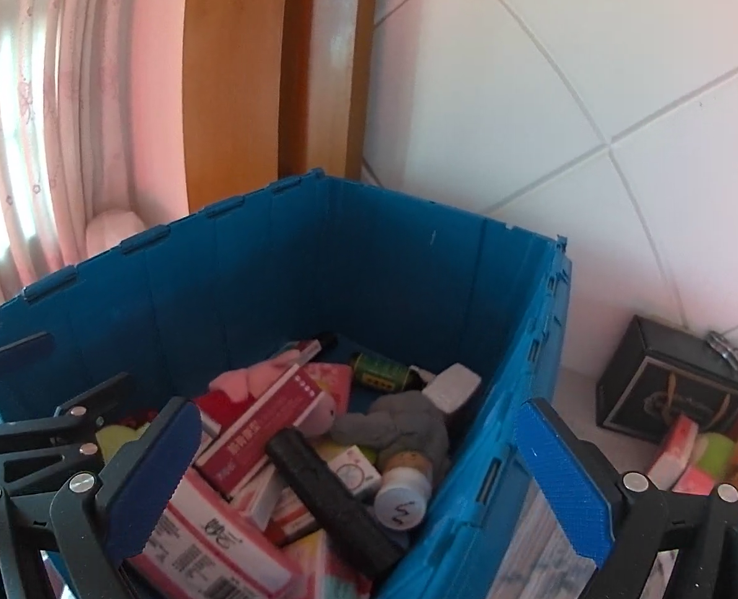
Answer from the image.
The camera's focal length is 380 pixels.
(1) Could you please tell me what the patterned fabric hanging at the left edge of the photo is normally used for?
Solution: Covering a window
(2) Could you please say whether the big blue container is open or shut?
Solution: Open at the top
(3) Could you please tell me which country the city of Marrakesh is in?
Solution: Marrakesh is in Morocco.
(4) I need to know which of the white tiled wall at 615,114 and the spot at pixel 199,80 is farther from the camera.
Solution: The spot at pixel 199,80.
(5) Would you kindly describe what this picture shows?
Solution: A gripper with blue pads is positioned over a blue plastic crate holding assorted boxes, soft toys and containers, near a white tiled wall.
